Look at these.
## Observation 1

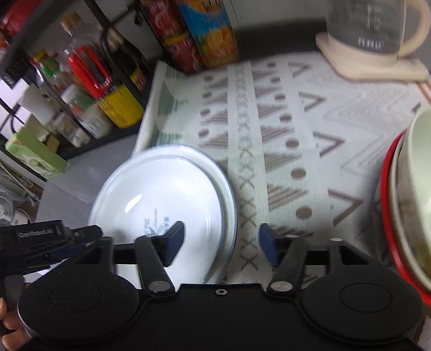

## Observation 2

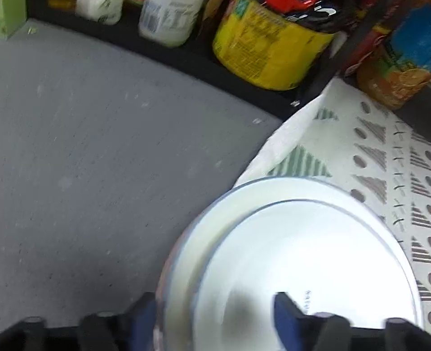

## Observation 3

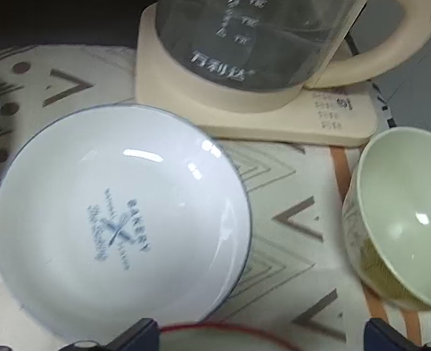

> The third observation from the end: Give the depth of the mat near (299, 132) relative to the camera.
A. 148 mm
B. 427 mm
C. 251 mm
C. 251 mm
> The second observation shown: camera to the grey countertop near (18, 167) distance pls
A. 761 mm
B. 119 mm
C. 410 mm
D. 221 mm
D. 221 mm
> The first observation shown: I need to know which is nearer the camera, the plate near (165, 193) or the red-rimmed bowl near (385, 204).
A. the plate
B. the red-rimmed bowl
B. the red-rimmed bowl
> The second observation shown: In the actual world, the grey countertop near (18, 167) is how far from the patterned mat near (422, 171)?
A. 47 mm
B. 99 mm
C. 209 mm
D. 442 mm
D. 442 mm
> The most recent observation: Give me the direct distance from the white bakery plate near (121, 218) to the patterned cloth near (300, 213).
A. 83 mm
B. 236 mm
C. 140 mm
C. 140 mm
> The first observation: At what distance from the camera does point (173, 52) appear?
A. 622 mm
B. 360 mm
B. 360 mm
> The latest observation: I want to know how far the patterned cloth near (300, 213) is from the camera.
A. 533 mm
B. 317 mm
B. 317 mm
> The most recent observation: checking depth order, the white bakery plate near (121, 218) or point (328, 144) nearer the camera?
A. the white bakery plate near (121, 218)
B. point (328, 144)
A. the white bakery plate near (121, 218)
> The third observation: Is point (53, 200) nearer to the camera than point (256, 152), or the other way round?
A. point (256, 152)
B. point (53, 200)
B. point (53, 200)
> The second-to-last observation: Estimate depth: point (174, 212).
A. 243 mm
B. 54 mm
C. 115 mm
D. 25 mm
A. 243 mm
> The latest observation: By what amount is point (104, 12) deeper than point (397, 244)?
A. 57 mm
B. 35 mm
A. 57 mm
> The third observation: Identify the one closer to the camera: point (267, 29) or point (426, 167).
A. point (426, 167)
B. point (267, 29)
B. point (267, 29)
